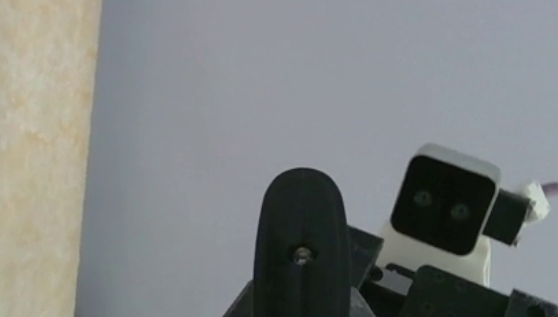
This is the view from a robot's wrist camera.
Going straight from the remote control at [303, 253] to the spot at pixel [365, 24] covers seventy-seven centimetres.
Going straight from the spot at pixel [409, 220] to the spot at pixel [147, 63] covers sixty-four centimetres.
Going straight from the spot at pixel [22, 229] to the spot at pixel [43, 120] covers twelve centimetres.
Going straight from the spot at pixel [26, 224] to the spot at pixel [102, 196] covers twenty-two centimetres.
